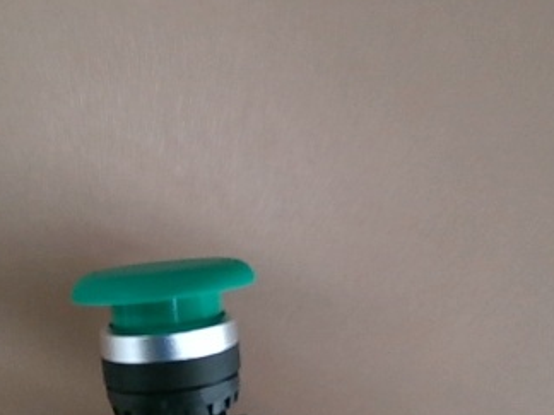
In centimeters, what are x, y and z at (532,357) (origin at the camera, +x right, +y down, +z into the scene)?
(10.8, 6.4, 28.0)

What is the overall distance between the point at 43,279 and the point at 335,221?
0.375 feet

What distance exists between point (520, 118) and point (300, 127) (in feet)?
0.299

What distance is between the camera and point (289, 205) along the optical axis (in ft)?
0.850

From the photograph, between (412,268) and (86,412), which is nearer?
(86,412)

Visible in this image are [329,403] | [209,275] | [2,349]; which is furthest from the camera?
[329,403]

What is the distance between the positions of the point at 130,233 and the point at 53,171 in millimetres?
36

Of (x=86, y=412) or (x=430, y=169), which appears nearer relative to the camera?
(x=86, y=412)

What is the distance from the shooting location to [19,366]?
0.789 ft

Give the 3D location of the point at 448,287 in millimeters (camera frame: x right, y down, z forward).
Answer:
(70, 33, 272)

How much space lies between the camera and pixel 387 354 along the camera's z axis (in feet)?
0.879

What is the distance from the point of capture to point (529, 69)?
27.6 centimetres

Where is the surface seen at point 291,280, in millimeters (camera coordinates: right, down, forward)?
(5, 29, 260)

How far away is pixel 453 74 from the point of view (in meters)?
0.270

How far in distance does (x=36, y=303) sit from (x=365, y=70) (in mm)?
153

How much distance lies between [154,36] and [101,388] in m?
0.134

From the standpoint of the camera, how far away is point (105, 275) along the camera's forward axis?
135mm

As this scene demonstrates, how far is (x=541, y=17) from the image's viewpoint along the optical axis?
27.7cm

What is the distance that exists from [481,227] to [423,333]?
49 millimetres

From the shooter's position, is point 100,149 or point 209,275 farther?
point 100,149

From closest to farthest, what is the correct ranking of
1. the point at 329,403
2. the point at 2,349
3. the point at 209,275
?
the point at 209,275 → the point at 2,349 → the point at 329,403

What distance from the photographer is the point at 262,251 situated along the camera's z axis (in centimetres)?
25.7

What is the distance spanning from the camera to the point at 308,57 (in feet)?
0.851
